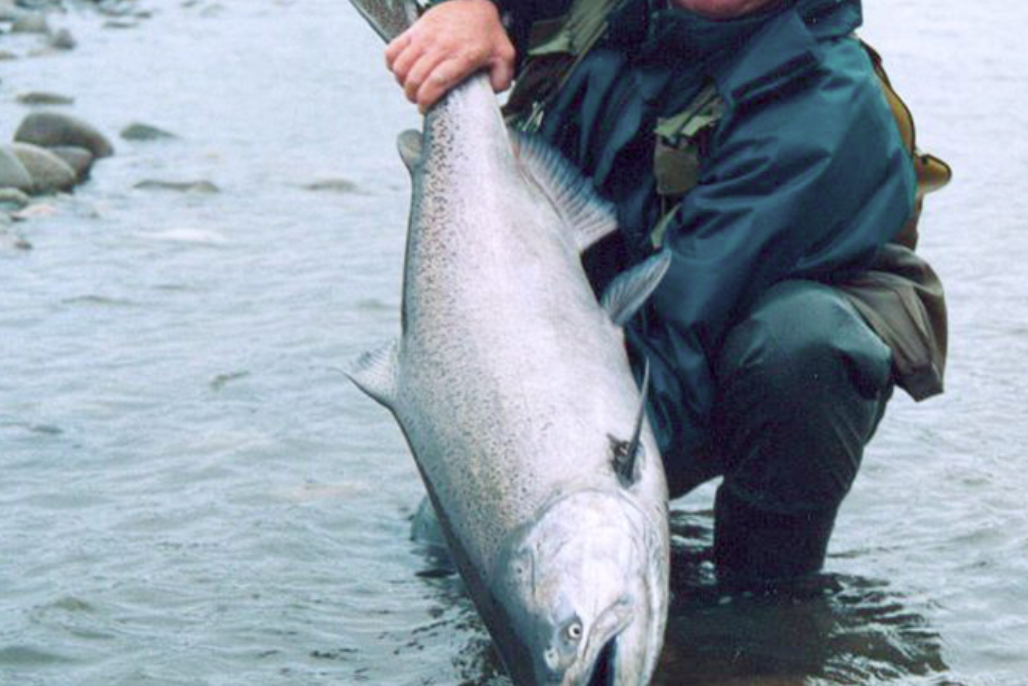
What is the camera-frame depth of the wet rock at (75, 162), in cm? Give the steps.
Edges: (55, 146), (84, 181)
Physical size parallel to the image plane: about 23.0 cm
Size in pixels = sqrt((84 - 55)^2 + (181 - 146)^2) = 45 px
Focal length: about 1730 px
Distance from the camera = focal length * physical size / size in pixels = 1730 * 23.0 / 45 = 884.2 cm
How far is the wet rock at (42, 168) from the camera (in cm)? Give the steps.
Edges: (11, 155), (76, 172)
Physical size parallel to the image plane: about 32.3 cm
Size in pixels = sqrt((76 - 11)^2 + (172 - 155)^2) = 67 px
Distance from the camera = focal length * physical size / size in pixels = 1730 * 32.3 / 67 = 834.0 cm
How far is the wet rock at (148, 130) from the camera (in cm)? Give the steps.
Edges: (119, 134), (177, 135)
Physical size parallel to the image plane: about 34.2 cm
Size in pixels = sqrt((177 - 119)^2 + (135 - 134)^2) = 58 px
Distance from the camera = focal length * physical size / size in pixels = 1730 * 34.2 / 58 = 1020.1 cm
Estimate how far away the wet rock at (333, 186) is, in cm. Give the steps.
Edges: (302, 187), (358, 187)
Physical size parallel to the image plane: about 29.7 cm
Size in pixels = 358 - 302 = 56 px
Distance from the camera = focal length * physical size / size in pixels = 1730 * 29.7 / 56 = 917.5 cm
